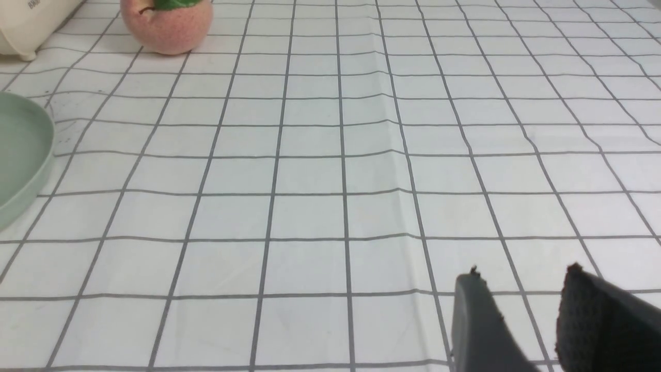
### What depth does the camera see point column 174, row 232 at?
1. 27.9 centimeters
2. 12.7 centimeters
1

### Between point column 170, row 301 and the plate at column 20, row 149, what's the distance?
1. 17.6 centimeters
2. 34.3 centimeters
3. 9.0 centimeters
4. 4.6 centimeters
1

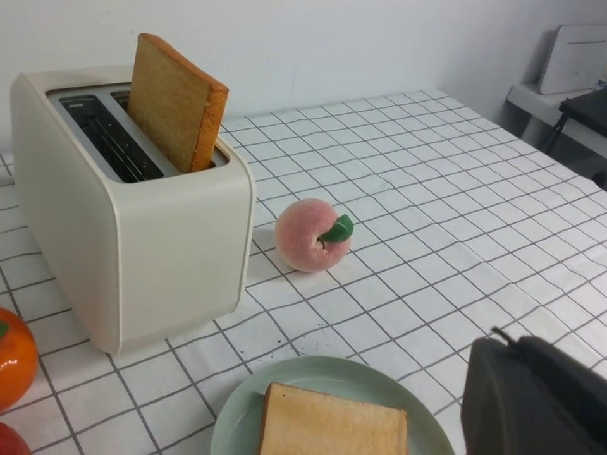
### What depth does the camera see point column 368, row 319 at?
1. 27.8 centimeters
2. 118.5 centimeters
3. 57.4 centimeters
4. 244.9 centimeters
3

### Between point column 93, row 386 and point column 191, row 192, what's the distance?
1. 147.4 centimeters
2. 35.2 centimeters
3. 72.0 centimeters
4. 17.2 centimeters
4

